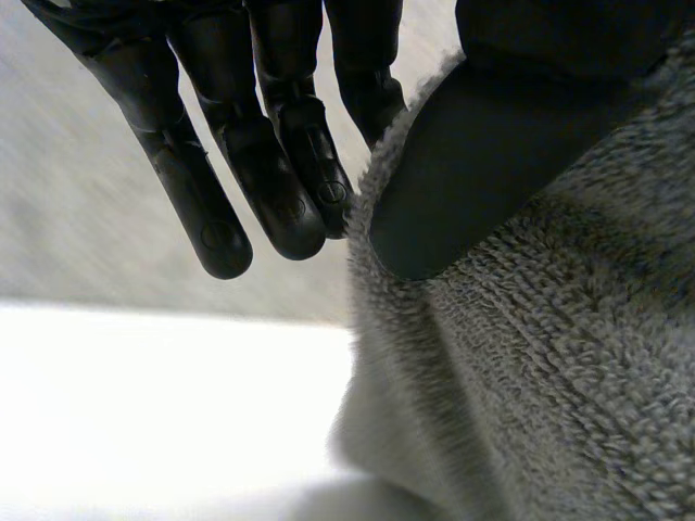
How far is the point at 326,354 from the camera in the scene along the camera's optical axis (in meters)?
0.66

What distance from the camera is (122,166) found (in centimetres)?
53.8

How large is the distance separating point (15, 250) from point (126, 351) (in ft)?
0.62

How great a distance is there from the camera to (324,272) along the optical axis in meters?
0.78

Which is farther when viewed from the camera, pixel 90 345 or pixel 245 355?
pixel 245 355

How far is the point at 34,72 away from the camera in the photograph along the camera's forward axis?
46.7cm

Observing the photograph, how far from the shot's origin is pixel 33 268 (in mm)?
497

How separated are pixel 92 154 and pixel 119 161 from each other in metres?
0.03

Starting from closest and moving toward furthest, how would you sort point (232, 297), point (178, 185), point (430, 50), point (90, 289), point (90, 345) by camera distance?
point (178, 185), point (90, 345), point (90, 289), point (232, 297), point (430, 50)

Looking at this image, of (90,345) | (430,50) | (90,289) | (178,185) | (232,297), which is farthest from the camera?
(430,50)

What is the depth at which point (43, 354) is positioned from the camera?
380 mm

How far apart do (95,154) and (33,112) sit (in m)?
0.07

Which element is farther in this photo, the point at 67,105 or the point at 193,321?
the point at 193,321

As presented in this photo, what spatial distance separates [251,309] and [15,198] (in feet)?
1.12

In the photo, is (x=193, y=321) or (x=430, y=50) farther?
(x=430, y=50)

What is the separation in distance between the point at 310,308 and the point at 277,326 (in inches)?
2.86

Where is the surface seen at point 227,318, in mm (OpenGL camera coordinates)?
(-190, -86, -670)

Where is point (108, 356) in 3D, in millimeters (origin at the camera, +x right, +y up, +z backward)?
(-234, -90, -411)

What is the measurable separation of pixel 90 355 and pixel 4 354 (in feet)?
0.21

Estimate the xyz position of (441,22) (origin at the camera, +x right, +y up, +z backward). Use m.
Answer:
(0.173, 0.450, -0.787)

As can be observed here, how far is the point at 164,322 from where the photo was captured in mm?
570

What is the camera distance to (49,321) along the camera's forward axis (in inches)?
18.51

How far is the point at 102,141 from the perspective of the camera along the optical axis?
0.52 metres
